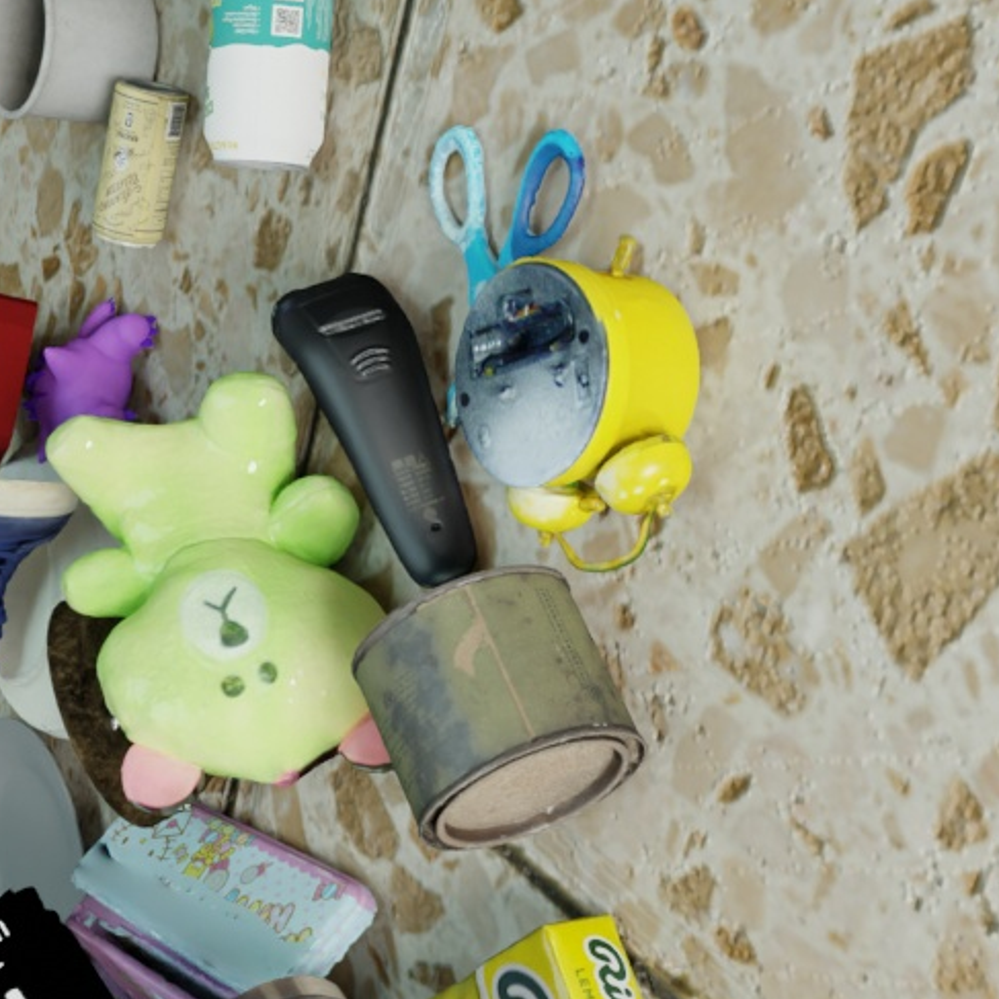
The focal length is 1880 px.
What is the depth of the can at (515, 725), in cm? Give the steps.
Edge pixels: (439, 586), (547, 825)
True size parallel to the image plane ≈ 9.8 cm
Size in pixels = √((547 − 439)² + (825 − 586)²) = 262 px
Distance = focal length × true size ÷ size in pixels = 1880 × 9.8 ÷ 262 = 70.3 cm
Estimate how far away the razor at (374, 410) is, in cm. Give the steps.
Edge pixels: (312, 284), (472, 572)
True size parallel to the image plane ≈ 14.1 cm
Size in pixels = √((472 − 312)² + (572 − 284)²) = 329 px
Distance = focal length × true size ÷ size in pixels = 1880 × 14.1 ÷ 329 = 80.6 cm
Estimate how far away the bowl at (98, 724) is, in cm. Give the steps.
Edge pixels: (68, 604), (129, 822)
True size parallel to the image plane ≈ 11.2 cm
Size in pixels = √((129 − 68)² + (822 − 604)²) = 226 px
Distance = focal length × true size ÷ size in pixels = 1880 × 11.2 ÷ 226 = 93.2 cm
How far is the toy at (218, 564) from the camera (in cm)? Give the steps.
Edge pixels: (212, 385), (302, 774)
True size parallel to the image plane ≈ 18.2 cm
Size in pixels = √((302 − 212)² + (774 − 385)²) = 399 px
Distance = focal length × true size ÷ size in pixels = 1880 × 18.2 ÷ 399 = 85.8 cm
